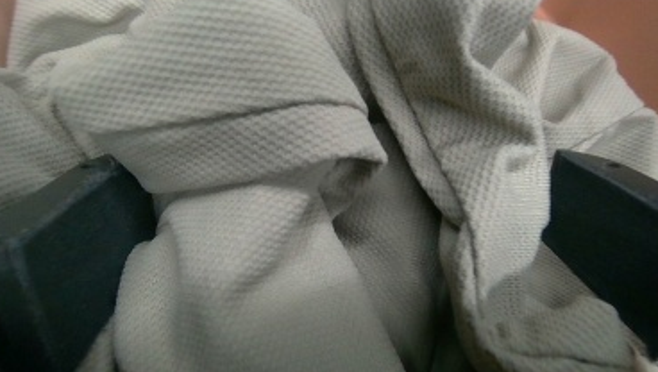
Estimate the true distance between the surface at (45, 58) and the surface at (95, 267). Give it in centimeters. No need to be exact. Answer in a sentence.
Between the surface at (45, 58) and the surface at (95, 267), the distance is 5 centimeters.
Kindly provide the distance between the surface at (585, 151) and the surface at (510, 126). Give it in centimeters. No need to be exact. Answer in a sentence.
The vector from the surface at (585, 151) to the surface at (510, 126) has a length of 4 centimeters.
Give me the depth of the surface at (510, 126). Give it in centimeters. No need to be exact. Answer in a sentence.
The camera is separated from the surface at (510, 126) by 6 centimeters.
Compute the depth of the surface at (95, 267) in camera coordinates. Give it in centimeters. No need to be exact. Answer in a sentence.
The depth of the surface at (95, 267) is 6 centimeters.
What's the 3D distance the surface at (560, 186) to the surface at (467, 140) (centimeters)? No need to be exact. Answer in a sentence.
The straight-line distance between the surface at (560, 186) and the surface at (467, 140) is 3 centimeters.
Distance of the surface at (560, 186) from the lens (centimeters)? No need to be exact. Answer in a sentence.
From where the picture was taken, the surface at (560, 186) is about 8 centimeters away.
